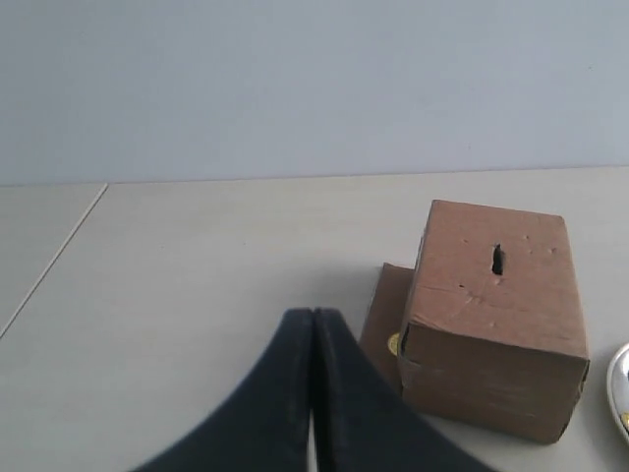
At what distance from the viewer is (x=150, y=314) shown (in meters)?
0.58

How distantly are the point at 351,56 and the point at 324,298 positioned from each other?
1.151 ft

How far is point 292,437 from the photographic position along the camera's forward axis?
6.6 centimetres

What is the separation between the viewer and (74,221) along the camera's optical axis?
2.460ft

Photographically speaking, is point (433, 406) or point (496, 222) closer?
point (433, 406)

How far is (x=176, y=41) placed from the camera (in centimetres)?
69.0

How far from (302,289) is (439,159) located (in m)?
0.35

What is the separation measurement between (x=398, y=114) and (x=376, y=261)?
252 millimetres

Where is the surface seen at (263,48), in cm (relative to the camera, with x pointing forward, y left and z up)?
(69.4, 7.0, 23.6)

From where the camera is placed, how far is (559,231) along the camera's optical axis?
488 mm

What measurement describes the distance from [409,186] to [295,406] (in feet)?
2.38

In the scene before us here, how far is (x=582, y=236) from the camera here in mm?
652

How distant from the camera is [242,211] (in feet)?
2.45

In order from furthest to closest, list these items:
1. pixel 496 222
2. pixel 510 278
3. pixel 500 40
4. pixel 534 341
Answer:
1. pixel 500 40
2. pixel 496 222
3. pixel 510 278
4. pixel 534 341

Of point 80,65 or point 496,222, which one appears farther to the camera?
point 80,65

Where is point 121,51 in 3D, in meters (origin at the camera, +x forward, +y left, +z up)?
(0.701, 0.275, 0.233)

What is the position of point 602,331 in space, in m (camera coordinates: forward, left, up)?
(0.517, -0.307, -0.124)

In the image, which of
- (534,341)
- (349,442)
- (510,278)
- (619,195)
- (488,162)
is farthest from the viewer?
(488,162)

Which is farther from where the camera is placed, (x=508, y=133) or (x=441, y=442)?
(x=508, y=133)

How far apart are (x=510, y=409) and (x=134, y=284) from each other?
454mm

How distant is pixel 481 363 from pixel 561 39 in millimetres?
506

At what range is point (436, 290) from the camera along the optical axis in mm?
427

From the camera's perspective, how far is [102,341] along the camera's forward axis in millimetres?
545
